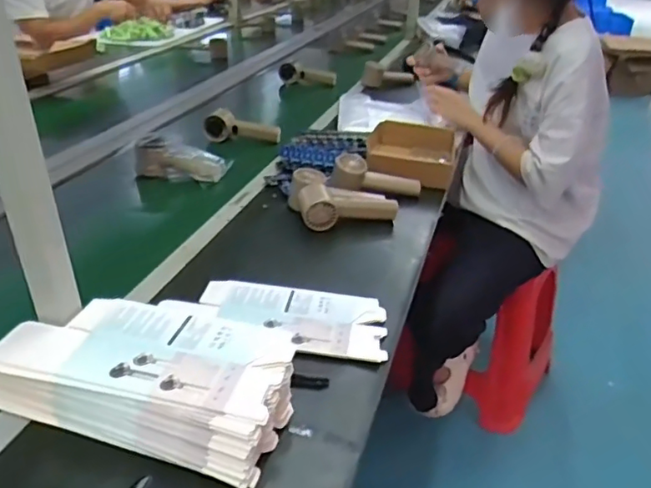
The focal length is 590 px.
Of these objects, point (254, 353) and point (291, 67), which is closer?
point (254, 353)

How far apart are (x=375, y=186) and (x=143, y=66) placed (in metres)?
1.681

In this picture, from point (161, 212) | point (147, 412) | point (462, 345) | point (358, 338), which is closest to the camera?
point (147, 412)

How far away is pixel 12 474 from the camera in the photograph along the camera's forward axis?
0.517 m

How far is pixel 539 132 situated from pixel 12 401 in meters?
1.060

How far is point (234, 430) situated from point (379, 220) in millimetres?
539

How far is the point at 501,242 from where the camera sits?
1.375 meters

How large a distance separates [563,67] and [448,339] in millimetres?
586

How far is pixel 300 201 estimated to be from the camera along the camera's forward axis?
3.091 ft

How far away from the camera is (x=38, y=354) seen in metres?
0.561

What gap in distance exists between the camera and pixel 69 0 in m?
2.256

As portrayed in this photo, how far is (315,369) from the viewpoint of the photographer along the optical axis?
64.5 centimetres

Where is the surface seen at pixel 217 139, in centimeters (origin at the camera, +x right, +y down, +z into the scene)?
(-22.8, -22.1, 125.5)

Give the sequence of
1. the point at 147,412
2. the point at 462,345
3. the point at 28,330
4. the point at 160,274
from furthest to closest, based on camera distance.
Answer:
the point at 462,345 → the point at 160,274 → the point at 28,330 → the point at 147,412

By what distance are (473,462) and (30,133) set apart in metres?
1.304

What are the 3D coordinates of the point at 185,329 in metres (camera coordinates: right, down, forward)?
(-0.140, 0.085, 0.595)

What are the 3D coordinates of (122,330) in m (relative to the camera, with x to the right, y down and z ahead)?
(-0.200, 0.086, 0.589)

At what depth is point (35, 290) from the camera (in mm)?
577

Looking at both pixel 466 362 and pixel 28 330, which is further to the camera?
pixel 466 362

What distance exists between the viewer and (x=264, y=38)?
2.475 m

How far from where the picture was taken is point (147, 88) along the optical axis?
2.378 meters

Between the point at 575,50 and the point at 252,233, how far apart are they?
0.740m

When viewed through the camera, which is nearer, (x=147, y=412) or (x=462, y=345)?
(x=147, y=412)
